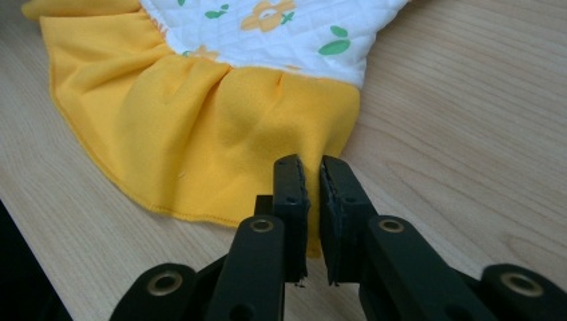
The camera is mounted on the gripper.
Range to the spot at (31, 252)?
It's 13.3 centimetres away.
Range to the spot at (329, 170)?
It's 8.8 centimetres away.
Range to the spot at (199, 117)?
It's 12.6 centimetres away.
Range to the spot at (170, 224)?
It's 11.5 centimetres away.
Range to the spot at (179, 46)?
It's 15.9 centimetres away.
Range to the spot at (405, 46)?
It's 15.0 centimetres away.
